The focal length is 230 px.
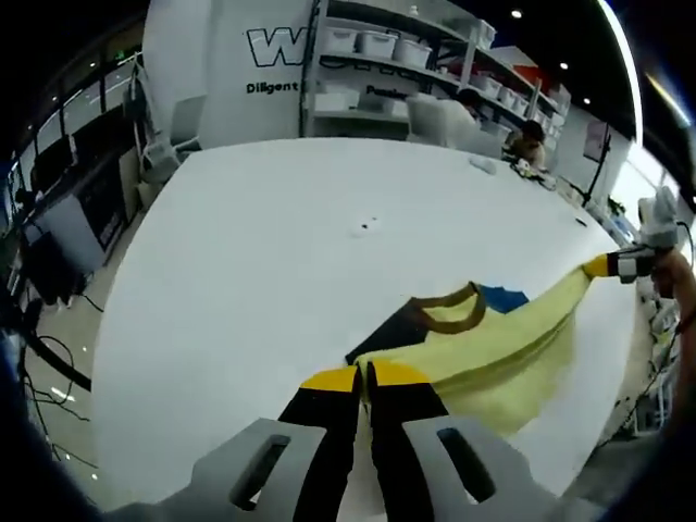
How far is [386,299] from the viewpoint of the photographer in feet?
0.99

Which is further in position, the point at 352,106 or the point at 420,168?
the point at 352,106

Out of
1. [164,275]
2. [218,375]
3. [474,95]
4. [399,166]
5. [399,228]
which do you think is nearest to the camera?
[218,375]

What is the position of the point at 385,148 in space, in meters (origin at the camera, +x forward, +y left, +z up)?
(0.801, -0.122, 0.430)

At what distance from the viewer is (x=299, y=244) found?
1.171ft

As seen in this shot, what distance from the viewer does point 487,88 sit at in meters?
1.78

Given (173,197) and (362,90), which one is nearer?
(173,197)

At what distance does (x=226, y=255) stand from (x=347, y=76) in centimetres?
249.0

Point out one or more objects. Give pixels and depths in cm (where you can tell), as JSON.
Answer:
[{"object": "T-shirt", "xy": [489, 343]}, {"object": "white worktop", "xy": [272, 250], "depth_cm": 34.0}]

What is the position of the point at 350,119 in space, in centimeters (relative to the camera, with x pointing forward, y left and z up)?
(209.6, 3.0, 149.1)

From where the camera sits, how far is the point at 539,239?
49.9 centimetres

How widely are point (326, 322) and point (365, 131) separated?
2.49m

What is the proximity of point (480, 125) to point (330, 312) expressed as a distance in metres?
3.13

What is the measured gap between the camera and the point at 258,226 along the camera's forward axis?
376 millimetres

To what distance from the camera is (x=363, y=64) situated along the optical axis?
181.2 cm

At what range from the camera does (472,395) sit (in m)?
0.18

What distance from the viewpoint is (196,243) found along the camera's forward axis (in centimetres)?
32.9

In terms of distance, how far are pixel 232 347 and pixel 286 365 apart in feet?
0.22
